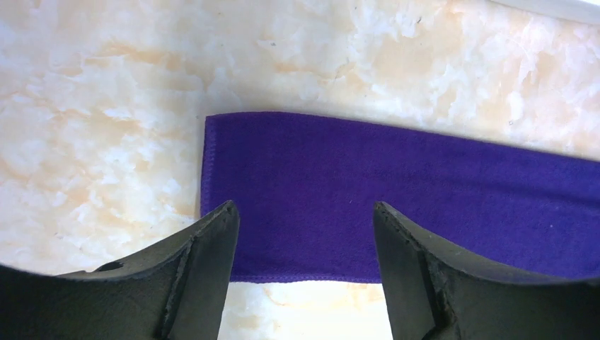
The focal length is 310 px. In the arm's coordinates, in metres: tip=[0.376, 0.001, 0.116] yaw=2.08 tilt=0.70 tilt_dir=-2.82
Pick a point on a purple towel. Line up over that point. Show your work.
Purple towel: pixel (305, 169)
Going straight down, the gripper lands at: (285, 171)
Gap right in the image ≈ 0.016 m
Gap up in the image ≈ 0.002 m
Image right, in the arm's axes = (cos(yaw), sin(yaw)) = (cos(2.08), sin(2.08)) = (-0.487, 0.873)
Image up, in the arm's axes = (-sin(yaw), cos(yaw)) = (-0.873, -0.487)
Move = gap right · image right + gap up · image up = 0.016 · (-0.487, 0.873) + 0.002 · (-0.873, -0.487) = (-0.010, 0.013) m
New position = tip + move = (0.376, 0.001) + (-0.010, 0.013) = (0.366, 0.014) m
Length of the move = √((-0.010)² + 0.013²) = 0.016 m
Lined up before the move (within 0.02 m)? 0.016 < 0.02, so yes
